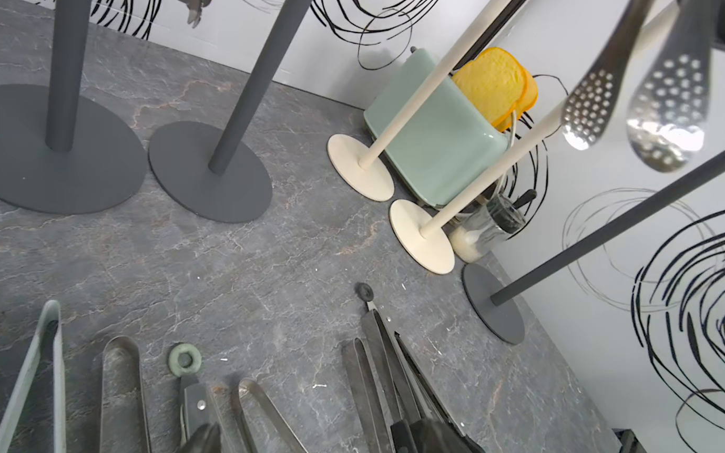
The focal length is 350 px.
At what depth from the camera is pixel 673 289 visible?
63.4cm

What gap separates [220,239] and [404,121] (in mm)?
335

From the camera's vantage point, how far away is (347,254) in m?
0.452

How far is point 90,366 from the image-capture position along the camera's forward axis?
0.685 feet

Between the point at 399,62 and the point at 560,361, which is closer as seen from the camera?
the point at 560,361

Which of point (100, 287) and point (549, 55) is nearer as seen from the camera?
point (100, 287)

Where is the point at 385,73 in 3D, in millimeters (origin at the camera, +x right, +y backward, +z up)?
(44, -775, 306)

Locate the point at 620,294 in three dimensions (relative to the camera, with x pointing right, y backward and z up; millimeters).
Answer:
(445, -678, -113)

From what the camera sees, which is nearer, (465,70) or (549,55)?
(465,70)

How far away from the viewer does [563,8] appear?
73.1cm

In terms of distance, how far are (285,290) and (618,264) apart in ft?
2.020

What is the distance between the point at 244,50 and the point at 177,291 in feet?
1.430

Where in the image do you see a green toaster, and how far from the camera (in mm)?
[440, 134], 605 mm

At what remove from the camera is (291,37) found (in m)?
0.301

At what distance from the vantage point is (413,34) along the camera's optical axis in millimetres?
732

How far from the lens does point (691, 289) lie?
62.1cm

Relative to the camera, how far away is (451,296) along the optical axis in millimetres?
554

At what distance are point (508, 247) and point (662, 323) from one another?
262 mm
